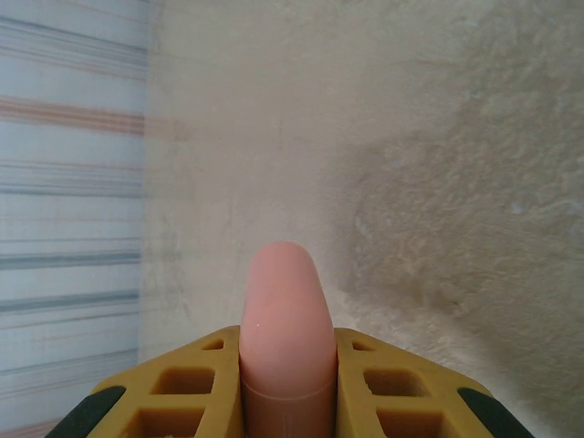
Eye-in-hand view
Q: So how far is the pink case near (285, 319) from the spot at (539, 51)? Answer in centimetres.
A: 8.3 cm.
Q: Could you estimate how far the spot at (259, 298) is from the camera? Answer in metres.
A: 0.083 m.
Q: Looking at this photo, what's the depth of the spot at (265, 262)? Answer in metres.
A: 0.102 m.
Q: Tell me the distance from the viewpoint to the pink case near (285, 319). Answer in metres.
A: 0.075 m.
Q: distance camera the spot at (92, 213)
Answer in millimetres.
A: 586 mm.
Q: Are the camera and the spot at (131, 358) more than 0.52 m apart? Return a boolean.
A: True
